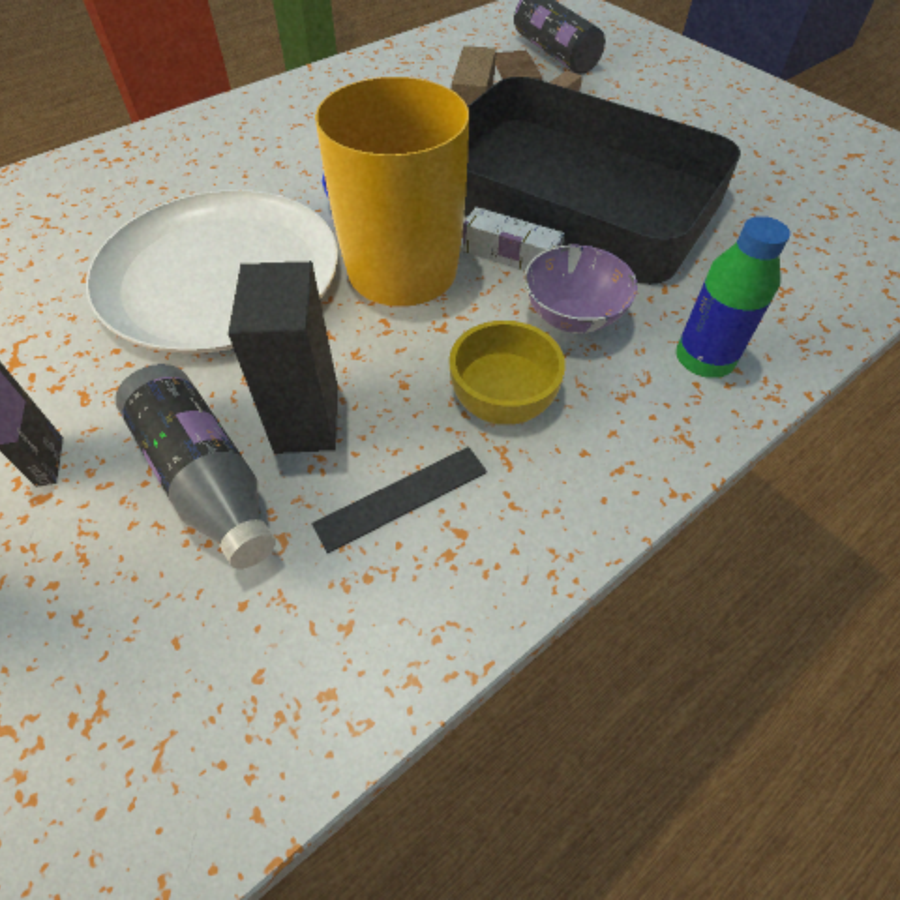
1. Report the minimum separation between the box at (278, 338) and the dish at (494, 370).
8.7 cm
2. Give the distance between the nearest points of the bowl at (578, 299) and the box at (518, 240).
0.8 cm
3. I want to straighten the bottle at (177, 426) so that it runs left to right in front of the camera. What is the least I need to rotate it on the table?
53 deg
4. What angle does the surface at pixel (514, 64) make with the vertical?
89 deg
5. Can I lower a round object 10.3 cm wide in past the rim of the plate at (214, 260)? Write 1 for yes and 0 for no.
1
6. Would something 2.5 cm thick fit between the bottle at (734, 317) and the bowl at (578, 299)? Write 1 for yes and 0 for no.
1
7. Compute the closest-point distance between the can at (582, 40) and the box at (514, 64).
1.8 cm
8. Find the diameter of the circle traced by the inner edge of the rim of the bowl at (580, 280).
8.8 cm
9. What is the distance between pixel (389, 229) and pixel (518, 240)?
13.4 cm
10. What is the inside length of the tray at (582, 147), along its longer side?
26.6 cm
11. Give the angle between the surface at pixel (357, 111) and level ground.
90 deg
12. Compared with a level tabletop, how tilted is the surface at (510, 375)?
0 deg
